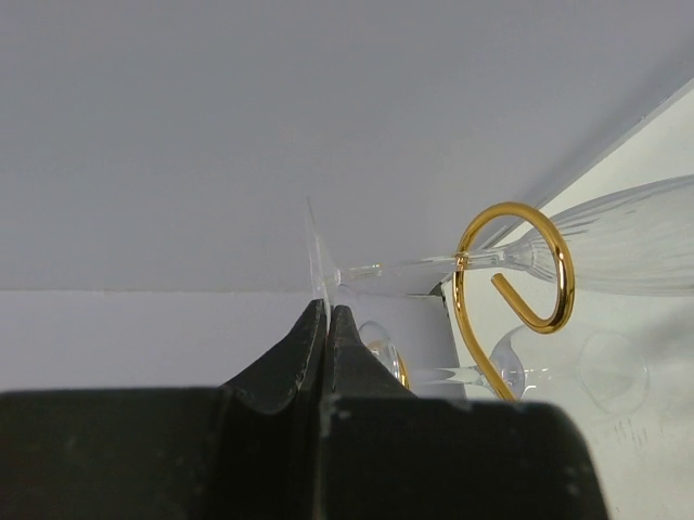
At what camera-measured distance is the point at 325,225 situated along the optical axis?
1.644 ft

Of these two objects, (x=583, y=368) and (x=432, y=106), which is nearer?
(x=432, y=106)

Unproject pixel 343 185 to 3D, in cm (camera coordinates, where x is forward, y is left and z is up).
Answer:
(43.6, 0.2, 8.1)

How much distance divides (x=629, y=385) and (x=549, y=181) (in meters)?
0.223

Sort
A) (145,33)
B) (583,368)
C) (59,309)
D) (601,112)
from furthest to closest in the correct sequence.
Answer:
(59,309) > (583,368) > (601,112) > (145,33)

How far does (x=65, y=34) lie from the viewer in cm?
26.3

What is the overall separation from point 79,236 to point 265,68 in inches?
11.47

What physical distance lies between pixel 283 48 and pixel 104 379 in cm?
44.9

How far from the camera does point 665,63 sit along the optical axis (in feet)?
1.125

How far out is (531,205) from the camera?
502 mm

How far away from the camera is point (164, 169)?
381 millimetres

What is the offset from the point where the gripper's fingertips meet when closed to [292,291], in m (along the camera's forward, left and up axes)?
(0.499, 0.075, -0.024)

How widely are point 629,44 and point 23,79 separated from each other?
1.444ft

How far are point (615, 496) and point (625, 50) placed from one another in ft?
1.244

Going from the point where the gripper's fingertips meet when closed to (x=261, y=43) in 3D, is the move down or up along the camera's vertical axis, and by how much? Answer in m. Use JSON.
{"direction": "up", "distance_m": 0.166}

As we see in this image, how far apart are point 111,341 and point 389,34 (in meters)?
0.488

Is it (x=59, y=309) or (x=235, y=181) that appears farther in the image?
(x=59, y=309)

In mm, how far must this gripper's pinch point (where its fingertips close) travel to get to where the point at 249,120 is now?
247

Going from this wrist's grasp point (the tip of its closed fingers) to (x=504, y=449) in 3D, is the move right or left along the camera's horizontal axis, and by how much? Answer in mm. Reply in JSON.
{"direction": "right", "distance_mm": 16}

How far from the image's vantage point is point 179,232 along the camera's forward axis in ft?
1.555

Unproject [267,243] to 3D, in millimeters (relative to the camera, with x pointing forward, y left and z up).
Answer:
(517, 94, 26)

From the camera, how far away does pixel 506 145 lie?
41.0 cm

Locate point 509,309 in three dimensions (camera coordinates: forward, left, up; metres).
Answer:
(0.524, -0.203, -0.055)

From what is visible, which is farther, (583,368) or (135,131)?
(583,368)

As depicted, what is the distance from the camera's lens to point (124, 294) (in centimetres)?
57.0

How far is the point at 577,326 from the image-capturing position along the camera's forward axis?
426 mm

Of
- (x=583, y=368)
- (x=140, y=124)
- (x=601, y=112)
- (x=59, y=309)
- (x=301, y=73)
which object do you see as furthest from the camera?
(x=59, y=309)
